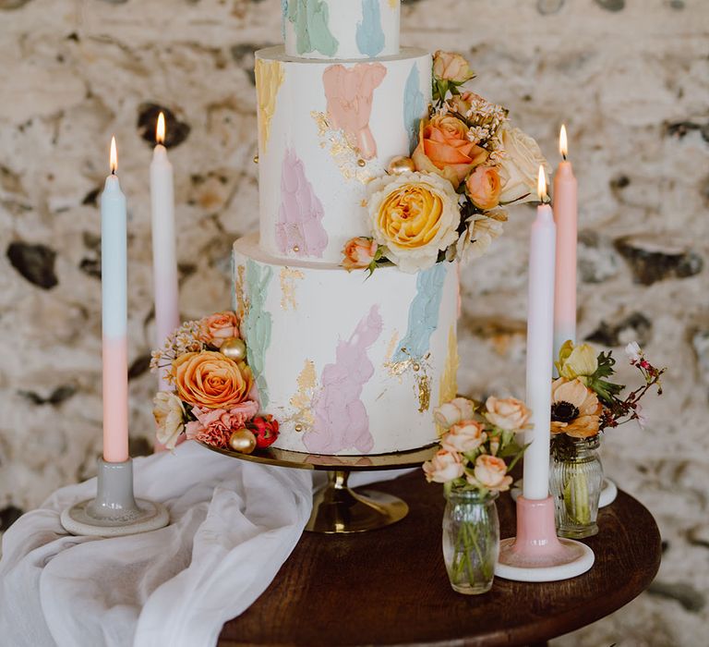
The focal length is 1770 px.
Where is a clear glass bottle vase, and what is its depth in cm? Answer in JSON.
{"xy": [471, 540], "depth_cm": 144.9}
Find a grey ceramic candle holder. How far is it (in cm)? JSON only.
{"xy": [114, 506], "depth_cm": 161.3}
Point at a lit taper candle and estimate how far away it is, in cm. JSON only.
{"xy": [539, 347], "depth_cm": 146.5}
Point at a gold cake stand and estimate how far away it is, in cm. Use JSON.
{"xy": [338, 493], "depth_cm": 166.8}
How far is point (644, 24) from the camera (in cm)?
200.2
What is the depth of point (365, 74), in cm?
154.1
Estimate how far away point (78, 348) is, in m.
2.105
